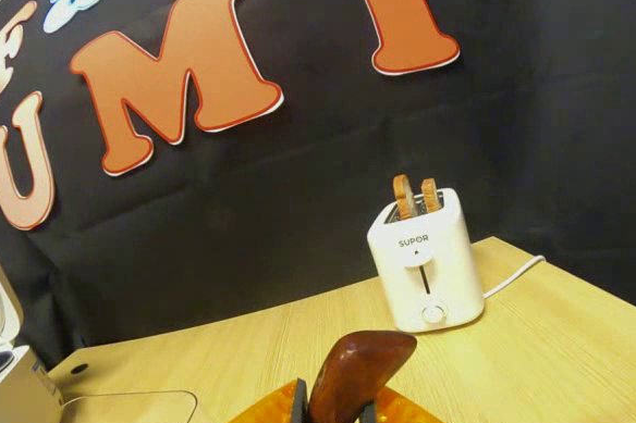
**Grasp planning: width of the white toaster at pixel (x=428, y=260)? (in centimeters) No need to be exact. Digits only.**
13

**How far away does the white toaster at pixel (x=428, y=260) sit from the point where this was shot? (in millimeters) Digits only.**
430

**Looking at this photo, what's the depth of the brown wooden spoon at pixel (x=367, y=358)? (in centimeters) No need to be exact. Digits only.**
10

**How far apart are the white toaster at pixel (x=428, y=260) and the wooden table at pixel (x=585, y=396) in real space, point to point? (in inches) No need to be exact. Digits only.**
11

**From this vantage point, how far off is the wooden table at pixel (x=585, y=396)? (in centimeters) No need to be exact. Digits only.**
24

